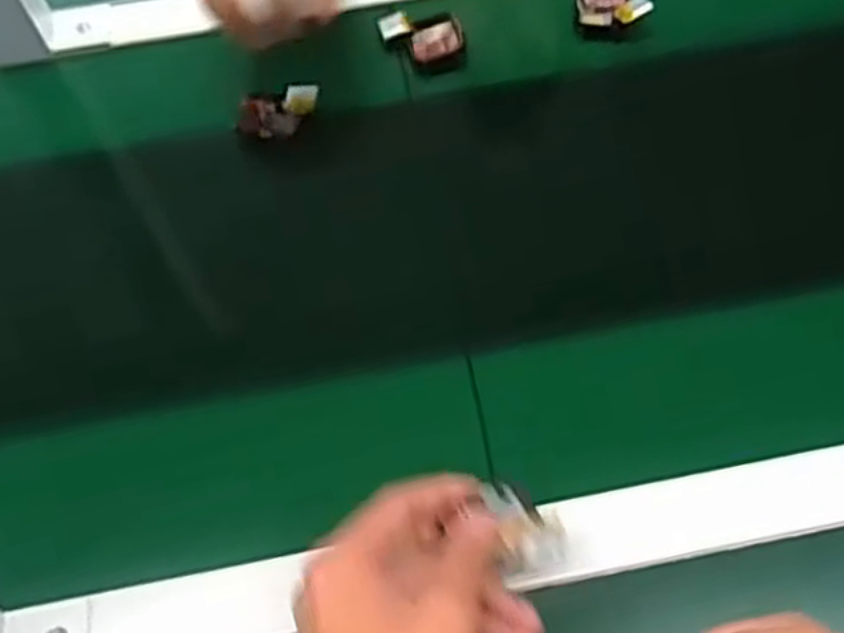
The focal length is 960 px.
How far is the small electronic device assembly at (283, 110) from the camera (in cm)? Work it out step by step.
Edges: (236, 124), (317, 107)
Real size: about 5.3 cm
Size in the image = sqrt((317 - 236)^2 + (124 - 107)^2) = 83 px
Distance from the camera = focal length * real size / size in the image = 960 * 5.3 / 83 = 61.3 cm
